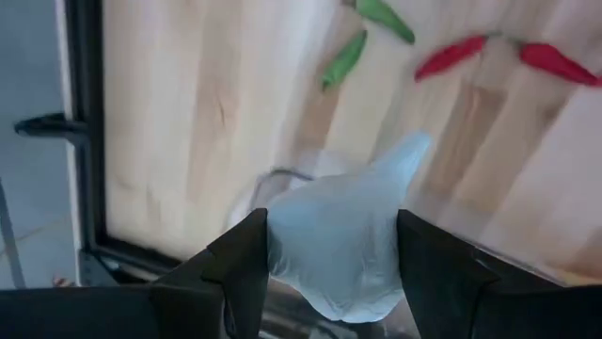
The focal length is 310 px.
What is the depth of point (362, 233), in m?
0.10
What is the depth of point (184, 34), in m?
0.27
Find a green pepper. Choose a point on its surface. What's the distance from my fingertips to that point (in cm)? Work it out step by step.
Where the fingertips would meet: at (332, 226), depth ≈ 11.0 cm
Green pepper: at (341, 65), depth ≈ 25.4 cm
Ahead = object depth - fingertip depth = 25.4 - 11.0 = 14.4 cm
Right of the fingertips ≈ 2.2 cm
Down from the fingertips ≈ -10.9 cm
Total distance = √(ahead² + right² + down²) = √(14.4² + 2.2² + (-10.9)²) = 18.2 cm
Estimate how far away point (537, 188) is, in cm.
27.1
